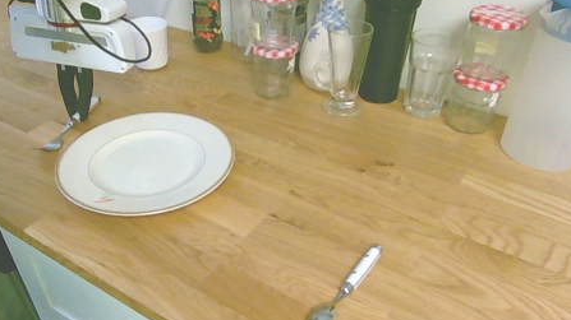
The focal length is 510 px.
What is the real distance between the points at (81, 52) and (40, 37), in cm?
7.0
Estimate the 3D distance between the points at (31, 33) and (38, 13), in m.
0.057
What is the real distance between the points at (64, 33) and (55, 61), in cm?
5.2
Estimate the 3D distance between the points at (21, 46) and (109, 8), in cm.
17.8
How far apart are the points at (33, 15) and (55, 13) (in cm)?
6.4
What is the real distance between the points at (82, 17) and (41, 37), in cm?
9.9
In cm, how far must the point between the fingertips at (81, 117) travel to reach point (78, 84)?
6.6
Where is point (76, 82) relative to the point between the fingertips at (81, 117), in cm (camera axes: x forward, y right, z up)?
-4.6, 0.8, 5.2
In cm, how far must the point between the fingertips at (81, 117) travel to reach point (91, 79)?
7.4
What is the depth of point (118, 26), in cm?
75.2
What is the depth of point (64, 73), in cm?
81.3
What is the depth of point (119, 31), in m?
0.749
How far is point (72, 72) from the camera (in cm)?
81.9
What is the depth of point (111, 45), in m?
0.756
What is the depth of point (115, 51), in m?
0.759
